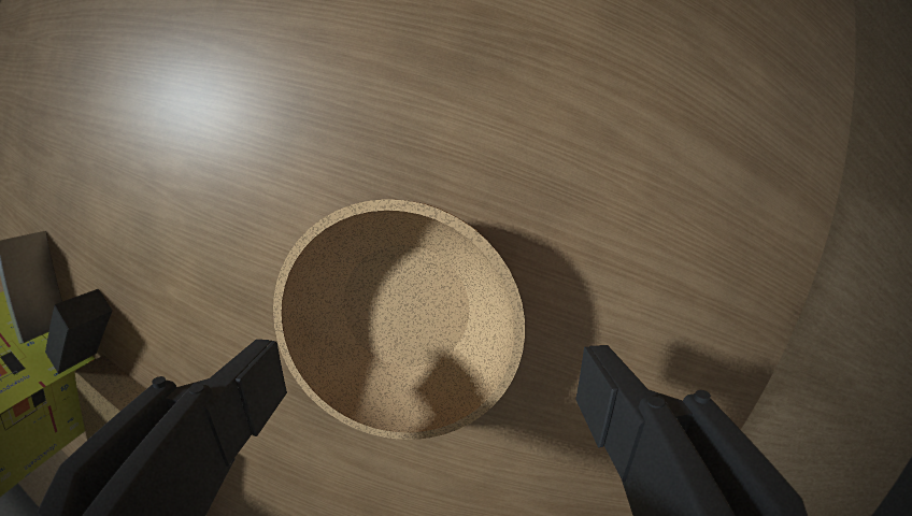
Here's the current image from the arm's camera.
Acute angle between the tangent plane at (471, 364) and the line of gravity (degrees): 42°
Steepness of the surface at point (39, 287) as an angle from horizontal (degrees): 90°
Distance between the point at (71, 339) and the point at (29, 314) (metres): 0.07m
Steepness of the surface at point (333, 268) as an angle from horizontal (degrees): 45°
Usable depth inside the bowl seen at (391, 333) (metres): 0.03m
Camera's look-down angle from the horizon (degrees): 79°
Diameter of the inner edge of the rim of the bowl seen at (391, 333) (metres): 0.09m
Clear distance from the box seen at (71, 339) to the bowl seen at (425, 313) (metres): 0.17m
